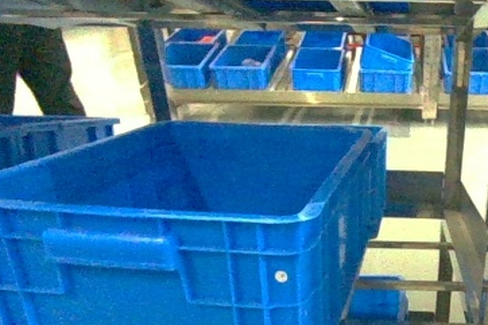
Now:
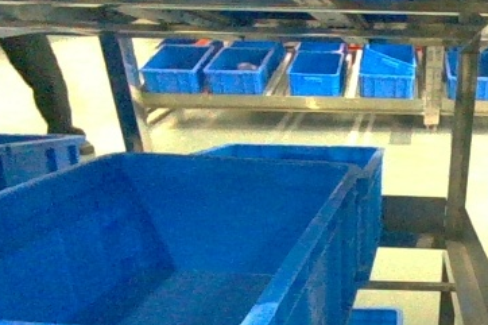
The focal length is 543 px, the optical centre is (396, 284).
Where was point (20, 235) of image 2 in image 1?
[101, 181]
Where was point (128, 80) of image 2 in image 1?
[161, 66]
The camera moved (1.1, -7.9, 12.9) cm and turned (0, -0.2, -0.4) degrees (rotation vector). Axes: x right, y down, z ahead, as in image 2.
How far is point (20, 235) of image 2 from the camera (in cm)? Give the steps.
Match in image 1: (101, 181)
Lens distortion: small
Corrected for the turn = (101, 181) rotated by (0, 0.2, 0.4) degrees = (104, 179)
Shift in x = 104 - 20 = 84 px
Pixels from centre = 104 - 396 = -292 px
Depth = (focal length * move right - pixels from centre * move ahead) / shift = (543 * 1.1 - (-292) * 12.9) / 84 = (597.3 - (-3766.8)) / 84 = 4364.1 / 84 = 52.0 cm
